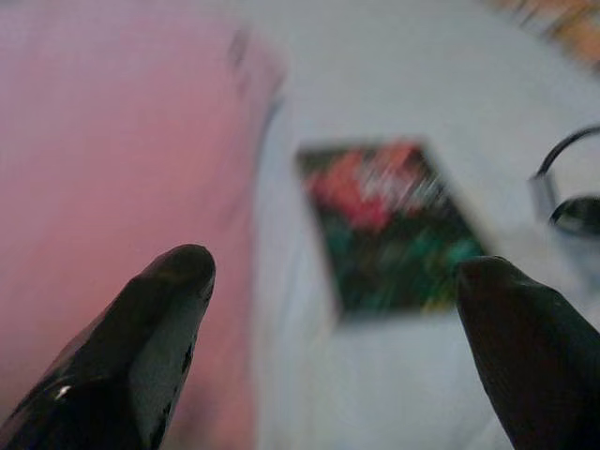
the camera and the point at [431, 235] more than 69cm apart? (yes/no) No
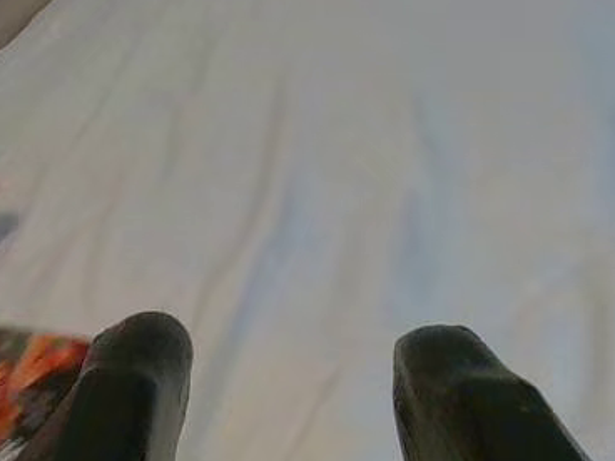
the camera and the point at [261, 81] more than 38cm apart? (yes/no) Yes
